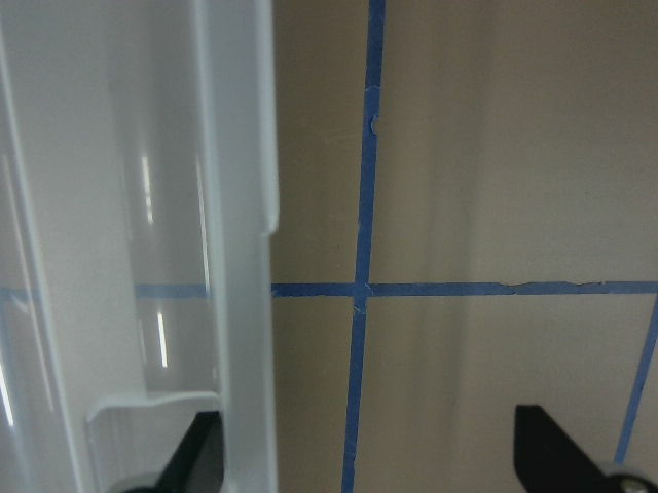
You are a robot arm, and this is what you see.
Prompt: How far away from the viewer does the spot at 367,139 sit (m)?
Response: 0.309 m

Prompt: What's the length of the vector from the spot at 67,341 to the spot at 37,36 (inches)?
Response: 7.6 in

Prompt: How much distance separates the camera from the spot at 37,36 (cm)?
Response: 26.9 cm

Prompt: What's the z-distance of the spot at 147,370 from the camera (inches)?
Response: 13.4 in

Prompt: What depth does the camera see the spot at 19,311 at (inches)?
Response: 12.4 in

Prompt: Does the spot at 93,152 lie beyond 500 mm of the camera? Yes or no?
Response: No

